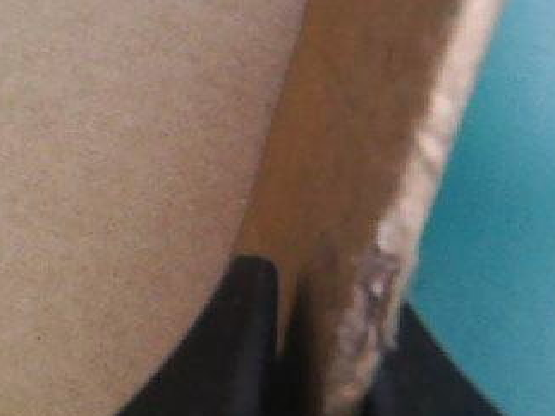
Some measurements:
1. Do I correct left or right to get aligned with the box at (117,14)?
Left.
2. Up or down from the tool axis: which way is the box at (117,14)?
Up.
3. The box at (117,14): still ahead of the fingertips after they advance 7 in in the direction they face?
No.
